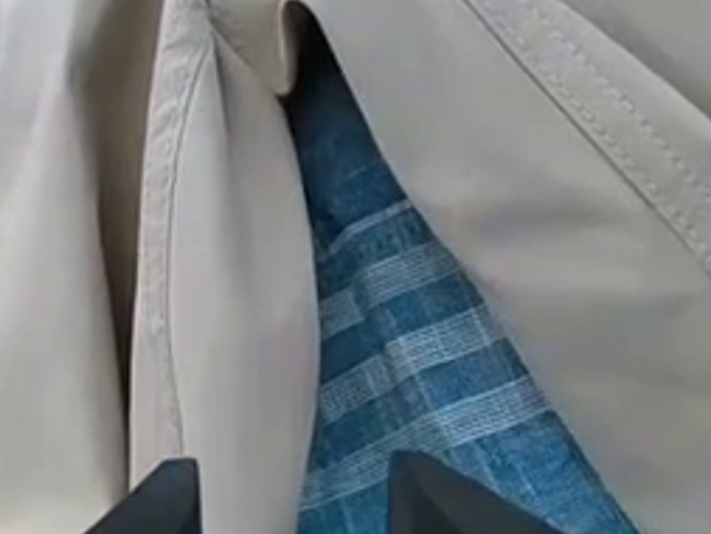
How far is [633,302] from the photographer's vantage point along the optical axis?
0.548ft

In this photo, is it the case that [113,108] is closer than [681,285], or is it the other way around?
[681,285]

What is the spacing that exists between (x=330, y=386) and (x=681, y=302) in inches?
2.98

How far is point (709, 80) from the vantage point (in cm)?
17.4

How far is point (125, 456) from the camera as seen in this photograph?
198 mm

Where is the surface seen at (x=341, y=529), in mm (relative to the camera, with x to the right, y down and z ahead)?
(-3, 57, 195)

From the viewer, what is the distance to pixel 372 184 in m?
0.206

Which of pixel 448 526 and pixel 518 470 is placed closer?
pixel 448 526

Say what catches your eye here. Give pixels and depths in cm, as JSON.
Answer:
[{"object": "blue checked fabric", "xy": [417, 411], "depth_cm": 19.4}]

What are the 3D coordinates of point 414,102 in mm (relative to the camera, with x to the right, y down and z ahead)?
(10, -30, 178)

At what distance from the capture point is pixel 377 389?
0.652ft

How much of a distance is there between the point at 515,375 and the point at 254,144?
7.2 cm

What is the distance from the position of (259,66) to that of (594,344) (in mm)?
89

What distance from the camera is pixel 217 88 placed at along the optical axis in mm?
190

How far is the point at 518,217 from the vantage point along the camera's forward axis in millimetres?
173

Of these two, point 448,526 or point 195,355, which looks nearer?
point 448,526

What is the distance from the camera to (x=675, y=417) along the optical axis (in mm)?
169

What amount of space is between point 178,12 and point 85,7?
4.2 centimetres
